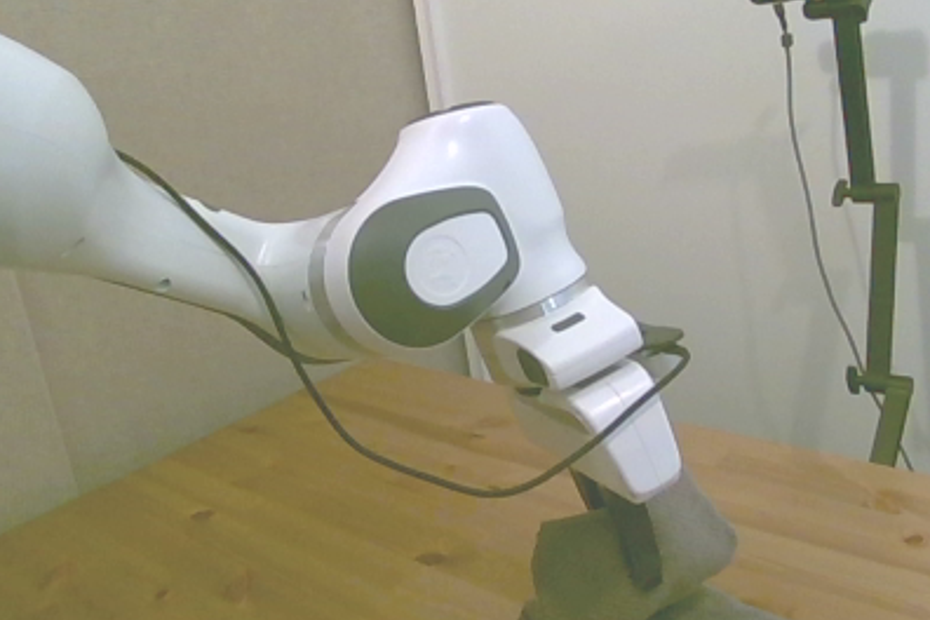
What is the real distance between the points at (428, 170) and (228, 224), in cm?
13.4
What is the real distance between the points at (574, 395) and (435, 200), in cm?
13.8
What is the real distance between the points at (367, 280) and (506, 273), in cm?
8.5
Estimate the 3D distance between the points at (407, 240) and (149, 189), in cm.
16.1
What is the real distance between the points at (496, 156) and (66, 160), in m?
0.242
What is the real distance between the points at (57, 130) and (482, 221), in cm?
22.4
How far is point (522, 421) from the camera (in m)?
0.703
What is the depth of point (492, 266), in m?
0.530
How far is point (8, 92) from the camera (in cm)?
39.3
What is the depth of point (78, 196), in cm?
43.0
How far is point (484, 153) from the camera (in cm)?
56.0
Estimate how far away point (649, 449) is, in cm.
53.4
